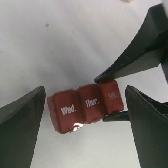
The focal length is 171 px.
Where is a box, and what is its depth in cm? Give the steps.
Location: (85, 105)
Endpoints: (88, 84), (97, 121)
Span in the image = sqrt((97 - 88)^2 + (121 - 84)^2) = 38 px
Real span: about 4.1 cm
Depth = focal length * real span / span in the image = 171 * 4.1 / 38 = 18.4 cm
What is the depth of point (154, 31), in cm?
12.1
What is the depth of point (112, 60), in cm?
26.0
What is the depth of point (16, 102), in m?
0.106
